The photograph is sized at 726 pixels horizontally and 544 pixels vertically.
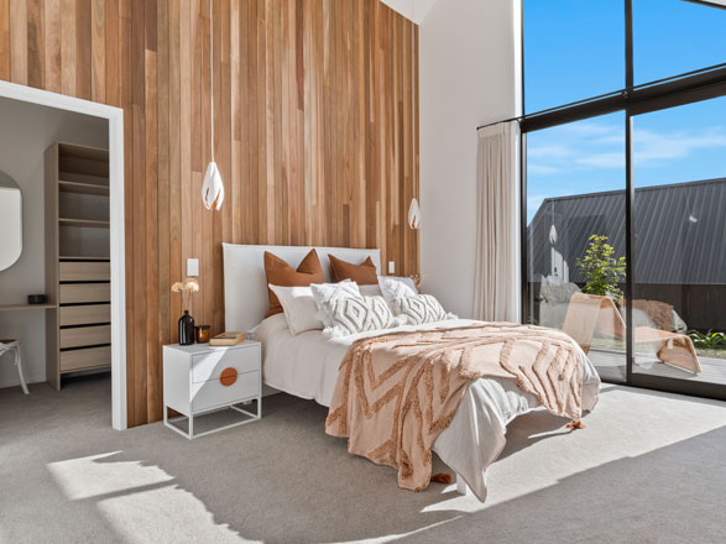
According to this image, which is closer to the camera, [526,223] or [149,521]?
[149,521]

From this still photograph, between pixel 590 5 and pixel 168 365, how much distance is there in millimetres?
4746

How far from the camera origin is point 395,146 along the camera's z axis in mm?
5454

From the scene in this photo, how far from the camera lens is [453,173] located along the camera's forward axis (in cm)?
543

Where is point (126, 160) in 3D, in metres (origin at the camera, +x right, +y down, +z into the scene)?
(-1.58, -0.75, 3.38)

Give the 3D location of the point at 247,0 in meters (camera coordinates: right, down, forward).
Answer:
(-0.93, -2.21, 4.05)

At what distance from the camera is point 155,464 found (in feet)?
9.04

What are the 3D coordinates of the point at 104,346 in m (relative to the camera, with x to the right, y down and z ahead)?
(-2.35, 0.68, 4.66)

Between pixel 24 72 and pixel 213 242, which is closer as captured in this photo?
pixel 24 72

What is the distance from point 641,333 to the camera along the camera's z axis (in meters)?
4.15

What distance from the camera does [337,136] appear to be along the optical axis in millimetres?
4815

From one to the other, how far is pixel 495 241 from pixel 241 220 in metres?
2.51

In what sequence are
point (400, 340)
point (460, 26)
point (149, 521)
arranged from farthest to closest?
point (460, 26) > point (400, 340) > point (149, 521)

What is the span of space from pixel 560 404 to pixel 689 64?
3.02m

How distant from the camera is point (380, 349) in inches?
108

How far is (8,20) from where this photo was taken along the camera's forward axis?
2.87 m

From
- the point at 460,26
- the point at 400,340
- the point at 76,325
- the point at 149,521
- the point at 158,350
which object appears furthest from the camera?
the point at 460,26

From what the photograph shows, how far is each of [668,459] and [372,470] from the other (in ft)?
5.30

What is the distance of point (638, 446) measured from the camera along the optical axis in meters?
2.83

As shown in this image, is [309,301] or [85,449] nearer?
[85,449]

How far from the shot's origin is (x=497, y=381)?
7.97 ft

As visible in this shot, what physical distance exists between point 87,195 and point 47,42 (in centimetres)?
228

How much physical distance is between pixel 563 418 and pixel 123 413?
116 inches
